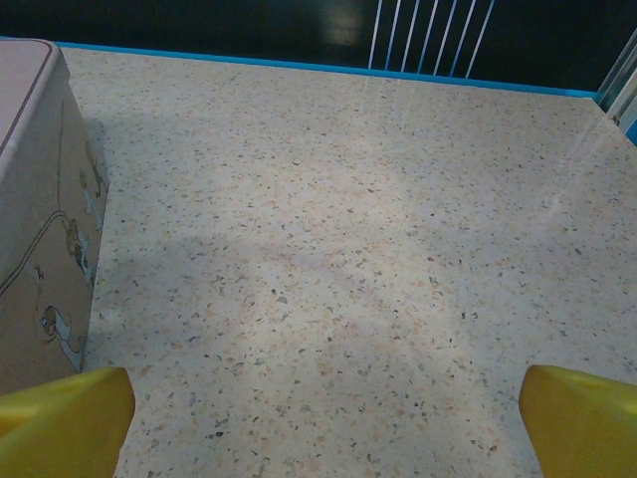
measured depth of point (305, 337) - 18.7 centimeters
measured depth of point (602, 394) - 7.4 centimeters
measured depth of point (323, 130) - 31.5 centimeters
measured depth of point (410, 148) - 30.7 centimeters
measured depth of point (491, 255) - 23.5 centimeters
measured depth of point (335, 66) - 42.4 centimeters
